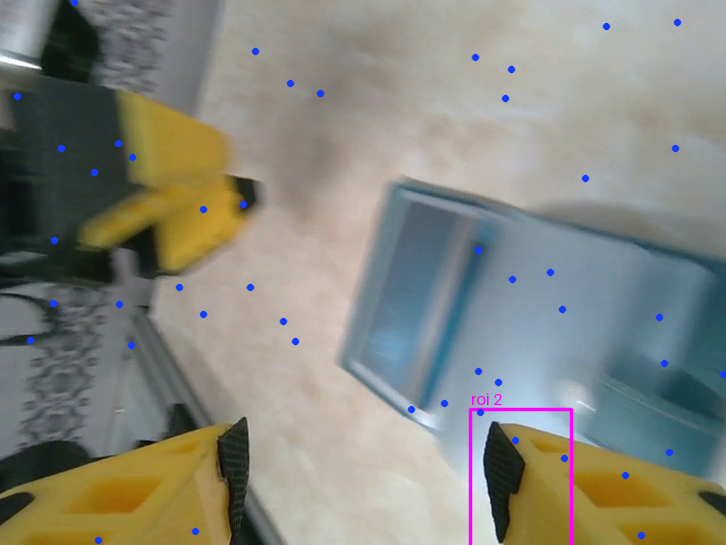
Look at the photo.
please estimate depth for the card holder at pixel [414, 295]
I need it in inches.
Somewhere near 8.1 inches.
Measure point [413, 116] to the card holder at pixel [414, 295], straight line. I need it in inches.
Approximately 3.8 inches.
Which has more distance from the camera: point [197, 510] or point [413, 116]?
Probably point [413, 116].
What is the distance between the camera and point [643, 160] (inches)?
The camera is 5.8 inches from point [643, 160].
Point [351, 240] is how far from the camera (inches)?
Estimated at 10.4 inches.
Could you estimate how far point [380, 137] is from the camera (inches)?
The depth is 9.9 inches.
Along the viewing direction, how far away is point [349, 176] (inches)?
Around 10.7 inches.
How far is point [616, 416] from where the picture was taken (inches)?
Depth: 5.2 inches.
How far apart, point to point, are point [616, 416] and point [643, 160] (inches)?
Roughly 3.3 inches in a straight line.
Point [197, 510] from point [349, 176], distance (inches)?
Around 8.8 inches.
